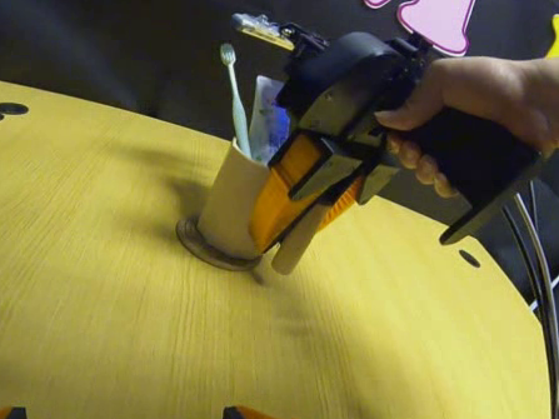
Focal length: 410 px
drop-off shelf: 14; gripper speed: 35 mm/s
Input: How far into the scene is the point at (344, 235), counting from the camera?
Output: About 530mm.
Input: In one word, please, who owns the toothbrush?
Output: Unknown
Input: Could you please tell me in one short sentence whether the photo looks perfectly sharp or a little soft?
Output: The photo looks a little soft and grainy rather than perfectly sharp.
Input: Distance of the point at (160, 83) from the lens?
Output: About 587mm.
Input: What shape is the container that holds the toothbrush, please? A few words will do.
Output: Roughly cylindrical
Input: distance the point at (397, 200) and the coaster near (196, 243)
Output: About 539mm.
Input: Which has the larger depth value, the point at (468, 252) or the coaster near (196, 243)?
Output: The point at (468, 252).
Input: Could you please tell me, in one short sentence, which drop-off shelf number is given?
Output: The drop-off shelf given is number 14.
